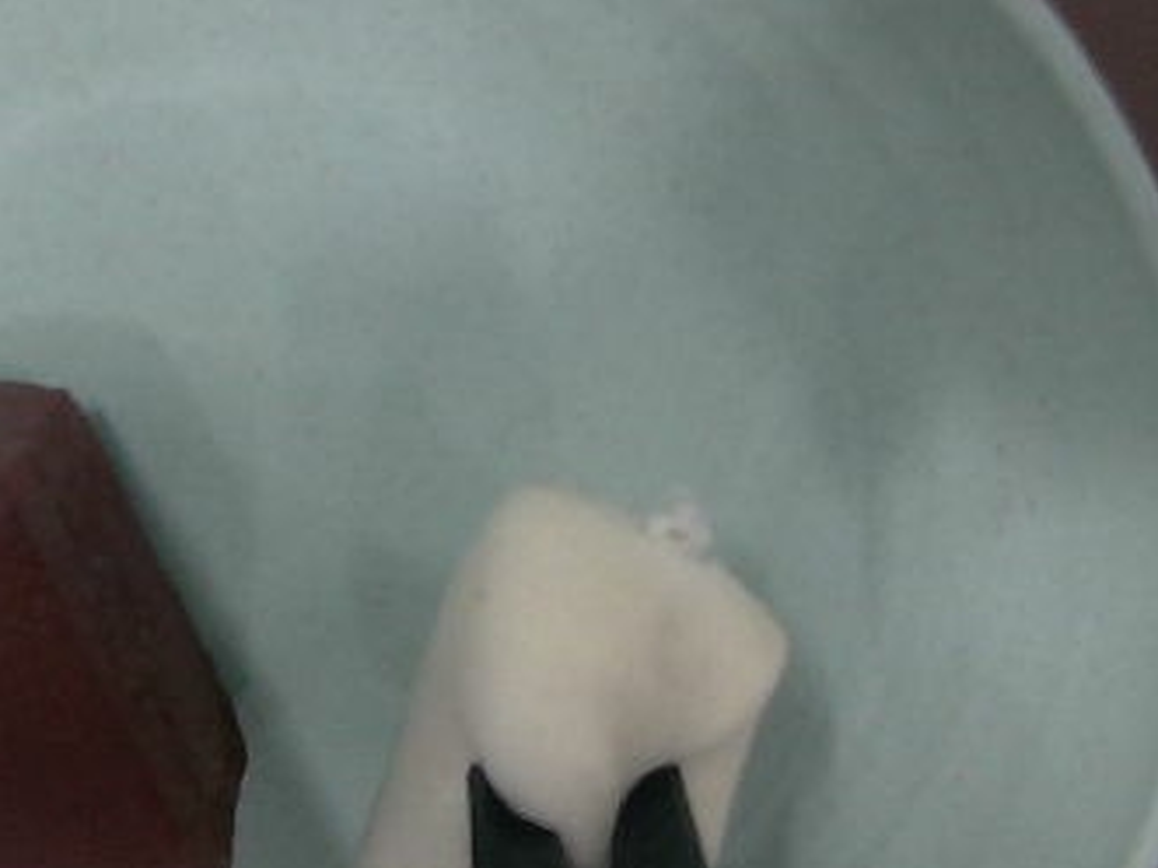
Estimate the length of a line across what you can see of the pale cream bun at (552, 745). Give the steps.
Actual size ≈ 3.5 cm
Opposite edges: (414, 698), (732, 806)
Size in the image = √((732 − 414)² + (806 − 698)²) = 336 px
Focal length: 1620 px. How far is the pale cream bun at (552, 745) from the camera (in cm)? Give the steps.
Depth = focal length × actual size ÷ size in the image = 1620 × 3.5 ÷ 336 = 16.9 cm
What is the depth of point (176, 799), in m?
0.160
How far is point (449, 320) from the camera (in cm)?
17.4
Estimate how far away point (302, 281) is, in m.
0.173
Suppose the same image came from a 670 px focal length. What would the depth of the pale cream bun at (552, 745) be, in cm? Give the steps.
Depth = focal length × actual size ÷ size in the image = 670 × 3.5 ÷ 336 = 7.0 cm
